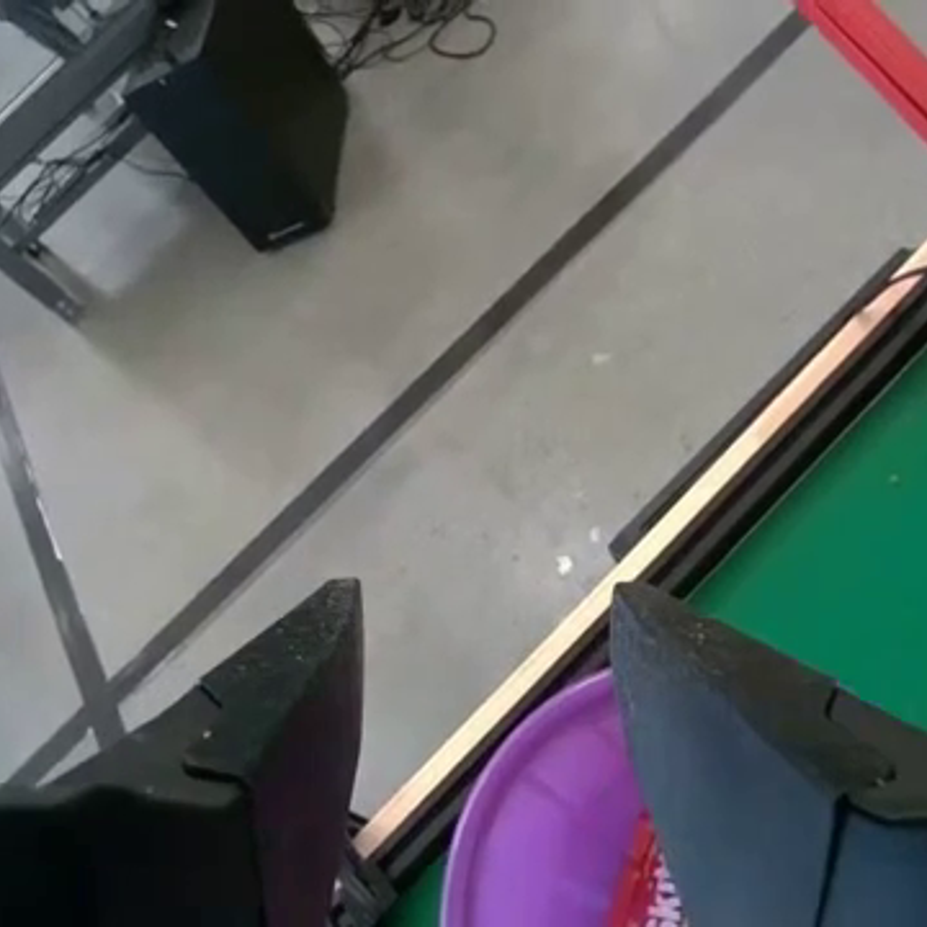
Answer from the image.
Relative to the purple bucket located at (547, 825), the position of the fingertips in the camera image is higher.
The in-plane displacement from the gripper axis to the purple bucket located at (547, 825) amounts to 4.0cm right and 17.8cm down.
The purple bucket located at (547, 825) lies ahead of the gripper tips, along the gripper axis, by 15.4cm.
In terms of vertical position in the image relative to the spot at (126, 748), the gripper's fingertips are further up.
